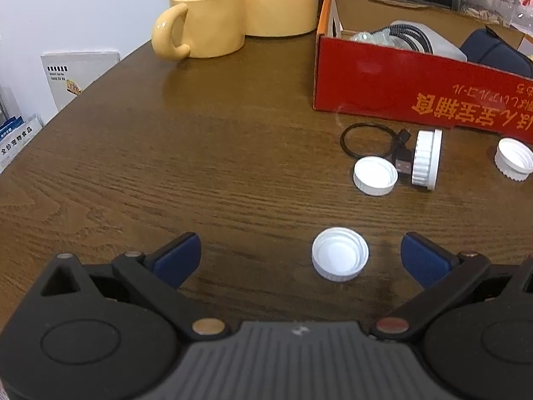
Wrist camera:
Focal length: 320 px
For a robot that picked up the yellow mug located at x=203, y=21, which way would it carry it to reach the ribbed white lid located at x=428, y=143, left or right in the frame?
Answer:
right
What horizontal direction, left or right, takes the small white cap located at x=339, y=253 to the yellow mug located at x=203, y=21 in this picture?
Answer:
left
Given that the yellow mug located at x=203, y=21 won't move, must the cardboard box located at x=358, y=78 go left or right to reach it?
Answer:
left
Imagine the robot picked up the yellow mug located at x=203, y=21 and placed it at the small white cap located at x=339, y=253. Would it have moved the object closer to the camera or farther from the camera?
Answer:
closer
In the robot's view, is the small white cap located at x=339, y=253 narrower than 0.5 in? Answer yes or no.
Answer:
no
